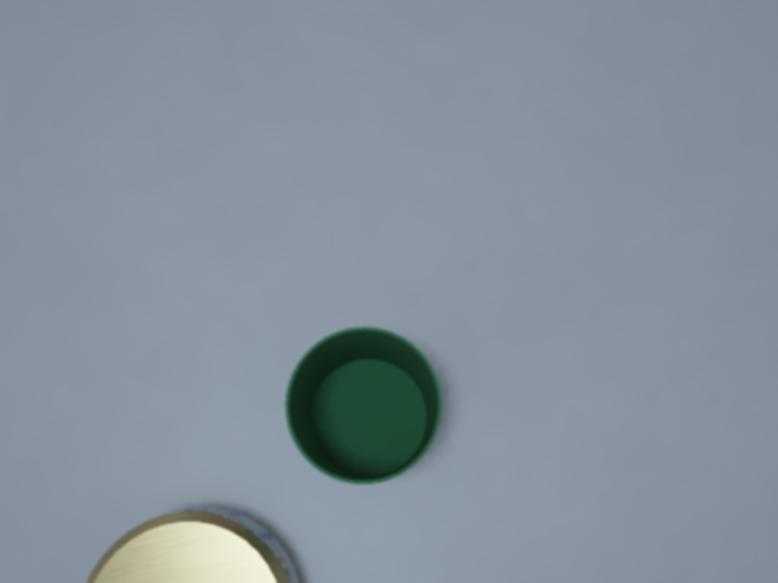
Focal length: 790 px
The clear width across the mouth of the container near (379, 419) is 54 mm.
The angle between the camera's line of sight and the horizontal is 77°.
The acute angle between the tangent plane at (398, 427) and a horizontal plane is 0°.
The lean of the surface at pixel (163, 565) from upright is 90°.
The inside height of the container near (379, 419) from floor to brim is 68 mm.
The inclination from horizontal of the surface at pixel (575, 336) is 0°.
